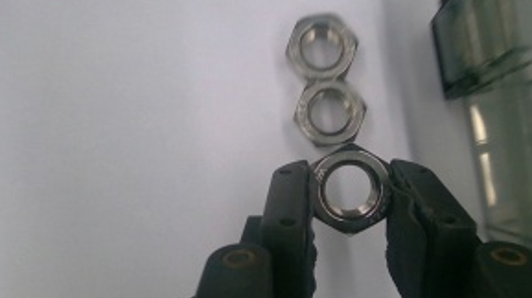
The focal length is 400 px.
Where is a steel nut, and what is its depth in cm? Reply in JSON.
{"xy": [348, 219], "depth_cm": 10.1}
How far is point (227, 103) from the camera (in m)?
0.139
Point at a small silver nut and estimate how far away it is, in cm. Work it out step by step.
Pixel: (321, 26)
Edge pixels: (309, 80), (334, 17)
Span in pixels = sqrt((334 - 309)**2 + (80 - 17)**2) = 68 px
Physical span ~ 2.2 cm
Depth = focal length * physical span / span in pixels = 400 * 2.2 / 68 = 12.9 cm
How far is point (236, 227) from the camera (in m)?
0.140
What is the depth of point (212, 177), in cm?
14.0
